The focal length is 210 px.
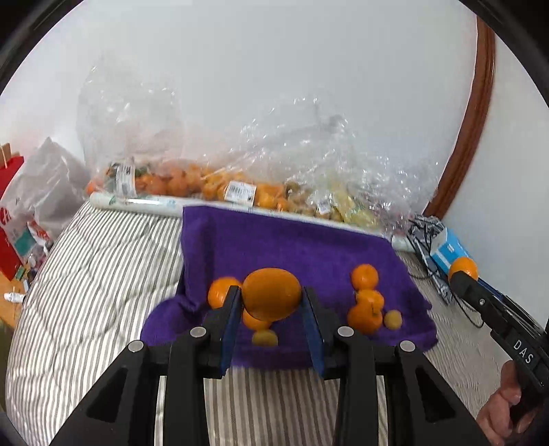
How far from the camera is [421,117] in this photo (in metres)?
0.389

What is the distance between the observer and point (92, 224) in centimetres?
25.9

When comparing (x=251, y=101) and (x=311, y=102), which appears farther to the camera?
(x=251, y=101)

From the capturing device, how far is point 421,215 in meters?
0.620

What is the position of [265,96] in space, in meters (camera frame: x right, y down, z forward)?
(-0.012, -0.279, 0.348)

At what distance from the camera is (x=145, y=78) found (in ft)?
0.890

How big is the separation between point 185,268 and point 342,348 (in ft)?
0.616

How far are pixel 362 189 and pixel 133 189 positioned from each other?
1.395 feet

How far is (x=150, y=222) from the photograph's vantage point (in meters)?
0.303

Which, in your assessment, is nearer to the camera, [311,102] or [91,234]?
[91,234]

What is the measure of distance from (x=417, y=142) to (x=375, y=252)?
1.235 ft

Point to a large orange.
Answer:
[272, 292]

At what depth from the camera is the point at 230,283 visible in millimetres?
214

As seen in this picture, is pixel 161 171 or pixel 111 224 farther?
pixel 161 171

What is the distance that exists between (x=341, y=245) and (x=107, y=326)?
0.362 m

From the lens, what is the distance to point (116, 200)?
282 millimetres

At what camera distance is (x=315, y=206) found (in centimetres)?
38.3

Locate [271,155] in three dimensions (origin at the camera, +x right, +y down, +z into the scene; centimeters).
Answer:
(0.0, -15.5, 37.4)
